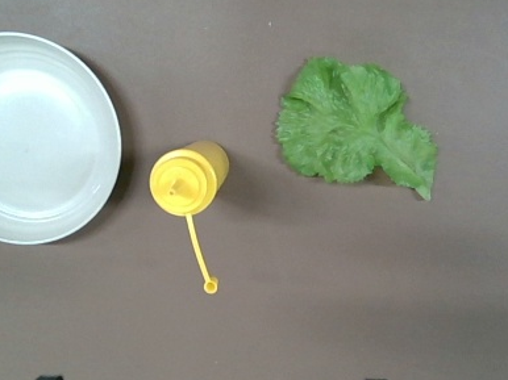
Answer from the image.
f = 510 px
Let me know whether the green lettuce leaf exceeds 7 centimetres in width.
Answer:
yes
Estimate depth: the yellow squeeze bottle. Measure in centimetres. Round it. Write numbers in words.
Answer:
thirty-five centimetres
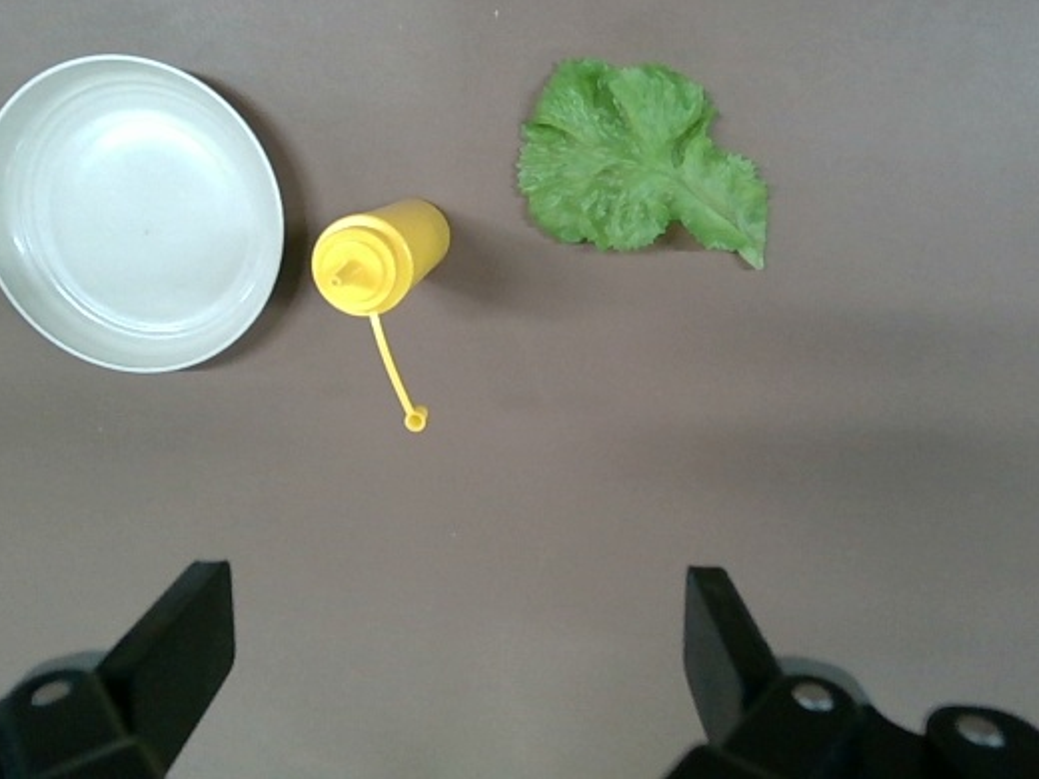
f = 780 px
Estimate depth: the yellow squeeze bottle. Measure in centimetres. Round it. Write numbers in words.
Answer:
thirty-five centimetres
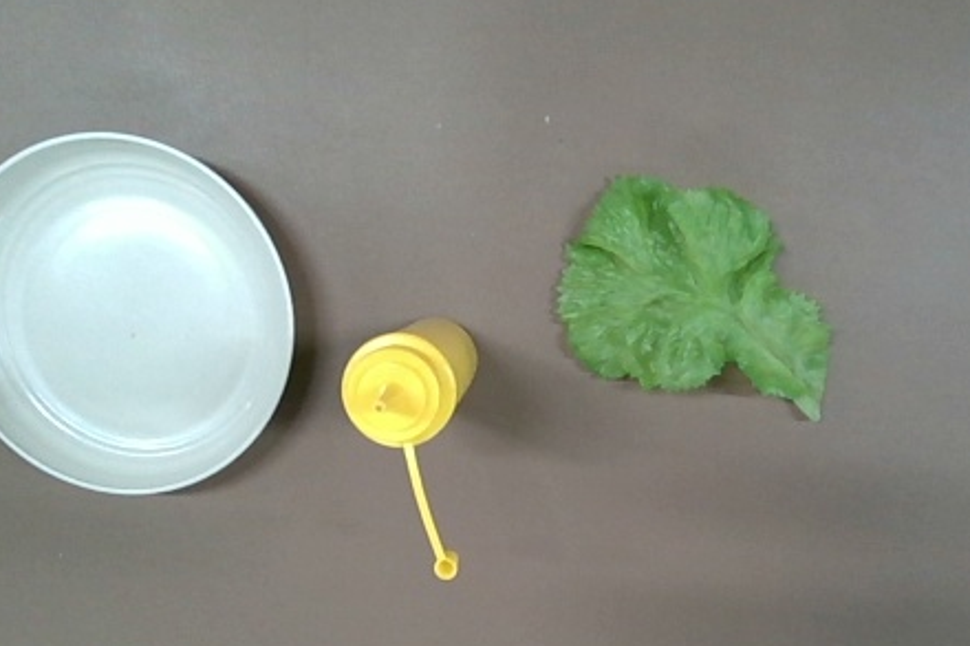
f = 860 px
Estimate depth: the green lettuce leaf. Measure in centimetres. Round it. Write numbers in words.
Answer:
forty-six centimetres
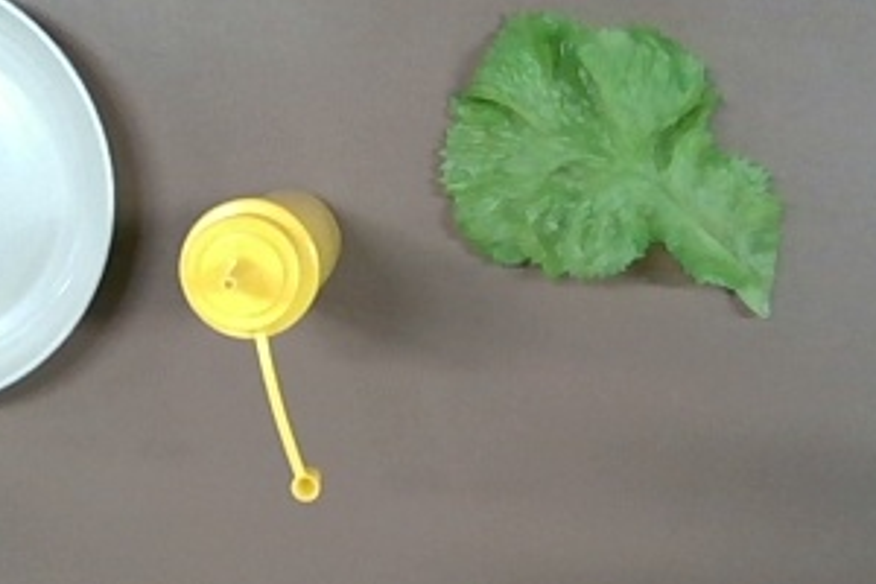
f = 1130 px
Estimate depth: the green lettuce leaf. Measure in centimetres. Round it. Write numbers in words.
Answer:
fifty centimetres
